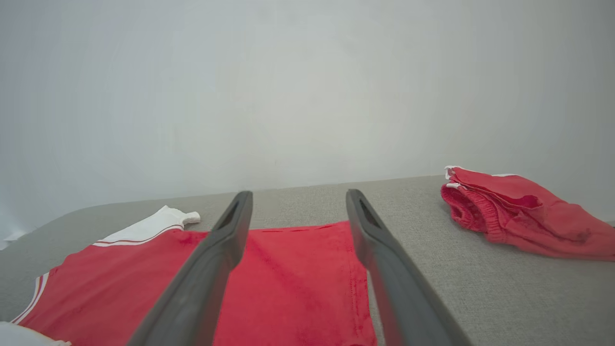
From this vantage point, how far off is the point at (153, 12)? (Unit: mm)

548 mm from the camera.

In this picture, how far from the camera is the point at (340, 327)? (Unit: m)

Close to 0.206 m.

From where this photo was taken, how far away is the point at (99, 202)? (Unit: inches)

I'd say 30.9 in.

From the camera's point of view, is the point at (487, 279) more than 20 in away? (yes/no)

no

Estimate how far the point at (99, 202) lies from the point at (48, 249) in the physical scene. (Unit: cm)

Approximately 49.7 cm.

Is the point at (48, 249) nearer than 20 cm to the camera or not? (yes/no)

no

